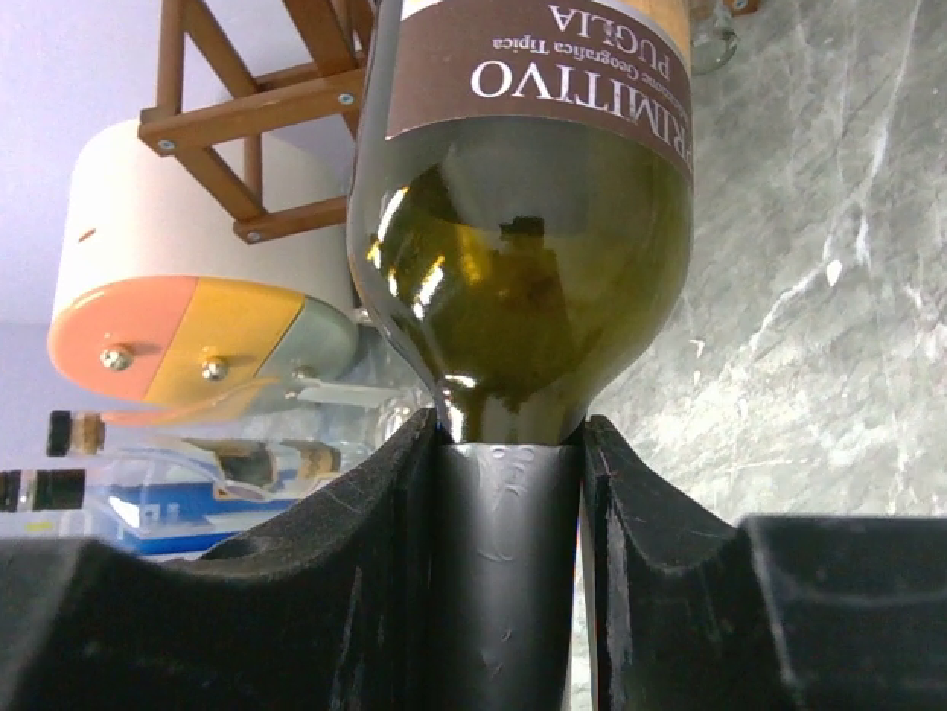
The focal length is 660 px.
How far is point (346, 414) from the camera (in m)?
0.636
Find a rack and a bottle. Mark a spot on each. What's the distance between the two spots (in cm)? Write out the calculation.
Rack: at (312, 90), depth: about 34.2 cm
Bottle: at (518, 230), depth: about 11.0 cm
Offset in the image plane: about 16.1 cm
Depth offset = 34.2 - 11.0 = 23.2 cm
Total distance = sqrt(offset in the image plane^2 + depth offset^2) = sqrt(16.1^2 + 23.2^2) = 28.2 cm
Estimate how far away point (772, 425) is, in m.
0.306
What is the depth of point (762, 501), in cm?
30.6
